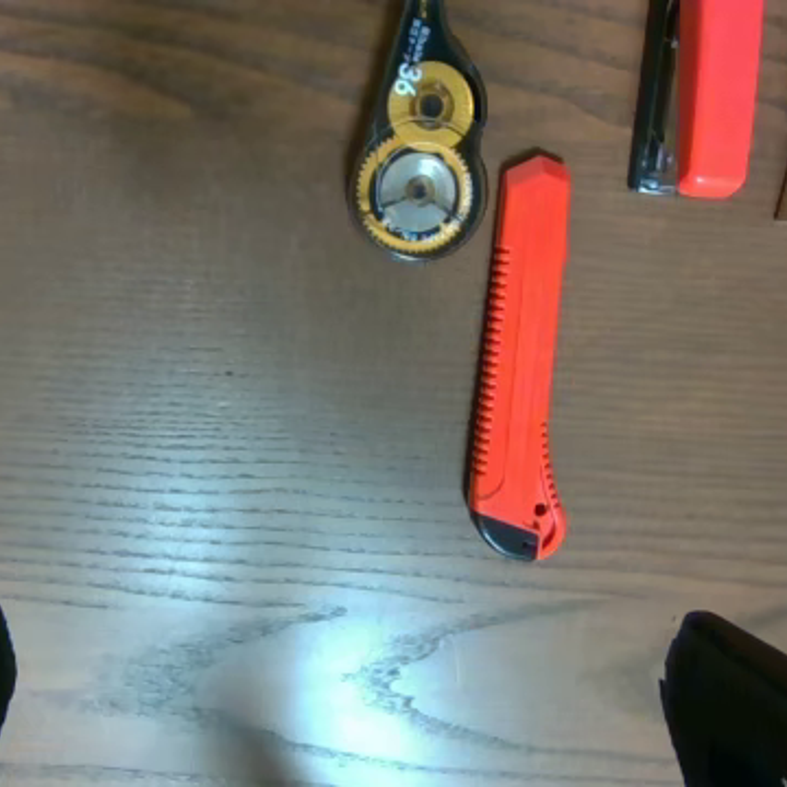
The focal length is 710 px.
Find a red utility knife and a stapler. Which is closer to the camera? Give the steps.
Red utility knife: pixel (512, 495), depth: about 26.5 cm
Stapler: pixel (696, 99), depth: about 21.8 cm
Compare the depths: 21.8 < 26.5
Closer: stapler
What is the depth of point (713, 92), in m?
0.217
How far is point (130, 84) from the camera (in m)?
0.235
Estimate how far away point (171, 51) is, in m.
0.234
